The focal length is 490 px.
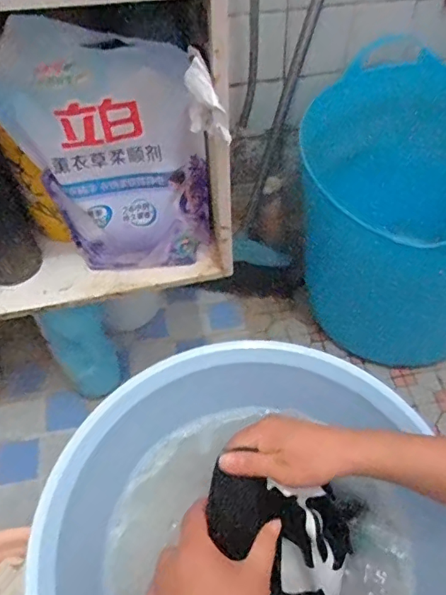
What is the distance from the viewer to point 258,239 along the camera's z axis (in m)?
0.97

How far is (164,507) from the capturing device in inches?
21.79

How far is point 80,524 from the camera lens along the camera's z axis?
498 millimetres

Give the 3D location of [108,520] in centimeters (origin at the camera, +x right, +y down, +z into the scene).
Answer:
(-11.9, 23.9, 51.8)

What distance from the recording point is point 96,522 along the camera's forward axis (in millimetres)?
509

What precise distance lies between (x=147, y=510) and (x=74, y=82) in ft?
1.43

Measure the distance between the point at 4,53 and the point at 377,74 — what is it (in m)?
0.63

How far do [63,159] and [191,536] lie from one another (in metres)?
0.35

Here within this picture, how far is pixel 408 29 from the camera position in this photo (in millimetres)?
843

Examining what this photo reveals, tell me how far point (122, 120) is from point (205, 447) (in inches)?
14.58

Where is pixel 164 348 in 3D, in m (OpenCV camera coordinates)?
(-0.112, 0.107, 0.976)

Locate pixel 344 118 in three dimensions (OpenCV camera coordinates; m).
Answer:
(0.221, -0.314, 0.889)

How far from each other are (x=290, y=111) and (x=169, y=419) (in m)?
0.62

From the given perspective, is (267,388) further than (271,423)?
Yes

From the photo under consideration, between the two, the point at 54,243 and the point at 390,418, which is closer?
the point at 390,418

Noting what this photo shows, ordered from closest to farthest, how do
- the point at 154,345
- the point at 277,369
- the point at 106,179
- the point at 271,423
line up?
the point at 271,423, the point at 106,179, the point at 277,369, the point at 154,345

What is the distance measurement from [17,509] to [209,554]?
0.52 meters

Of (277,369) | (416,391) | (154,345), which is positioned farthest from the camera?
(154,345)

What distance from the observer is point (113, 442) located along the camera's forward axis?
1.798 ft

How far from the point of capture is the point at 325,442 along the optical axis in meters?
0.40

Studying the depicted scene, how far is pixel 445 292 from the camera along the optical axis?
0.97m

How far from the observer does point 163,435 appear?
0.57m

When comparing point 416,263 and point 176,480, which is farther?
point 416,263
